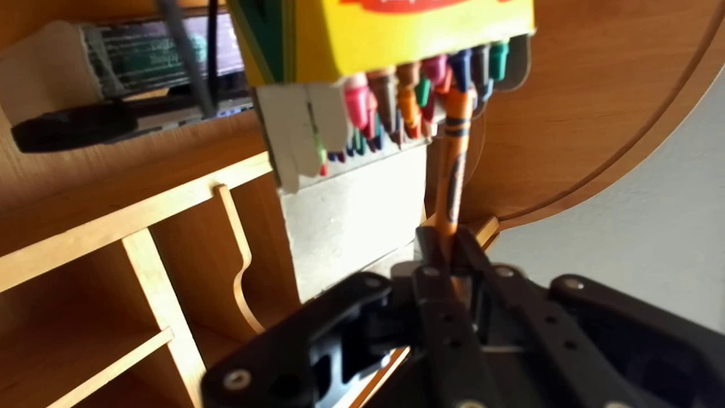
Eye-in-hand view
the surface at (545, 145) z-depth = 20.4in.
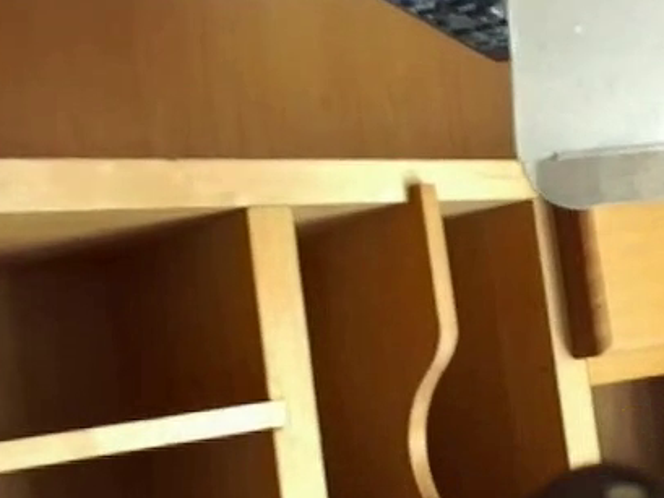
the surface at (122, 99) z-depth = 23.6in.
